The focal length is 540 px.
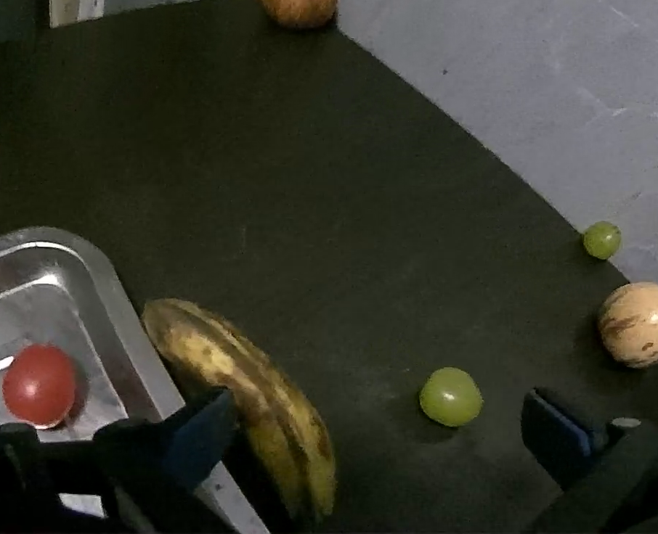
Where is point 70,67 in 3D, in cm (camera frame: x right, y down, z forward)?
(-18.1, -13.5, 32.2)

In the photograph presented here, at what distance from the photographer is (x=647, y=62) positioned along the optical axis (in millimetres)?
270

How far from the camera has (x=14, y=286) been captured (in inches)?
8.50

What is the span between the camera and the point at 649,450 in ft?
0.272

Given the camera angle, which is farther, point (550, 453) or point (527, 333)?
point (527, 333)

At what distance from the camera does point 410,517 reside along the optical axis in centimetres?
20.3

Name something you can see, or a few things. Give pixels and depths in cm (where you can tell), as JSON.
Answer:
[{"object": "spotted banana", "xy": [244, 400]}, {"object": "red tomato", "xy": [38, 393], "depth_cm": 17.1}, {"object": "metal tray", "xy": [99, 270], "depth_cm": 21.8}]

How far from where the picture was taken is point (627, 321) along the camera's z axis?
262 mm

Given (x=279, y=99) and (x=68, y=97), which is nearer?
(x=68, y=97)

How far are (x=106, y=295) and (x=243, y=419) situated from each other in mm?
79

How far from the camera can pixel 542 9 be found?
30.8cm

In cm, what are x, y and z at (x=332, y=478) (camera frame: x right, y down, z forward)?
(0.0, 7.6, 18.4)

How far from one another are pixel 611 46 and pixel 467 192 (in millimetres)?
137

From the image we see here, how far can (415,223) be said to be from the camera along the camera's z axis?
311mm

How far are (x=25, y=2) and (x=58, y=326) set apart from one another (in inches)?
38.15

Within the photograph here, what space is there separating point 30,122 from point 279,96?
16.7 centimetres

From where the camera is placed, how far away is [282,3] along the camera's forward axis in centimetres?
39.1

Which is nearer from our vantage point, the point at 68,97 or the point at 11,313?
the point at 11,313
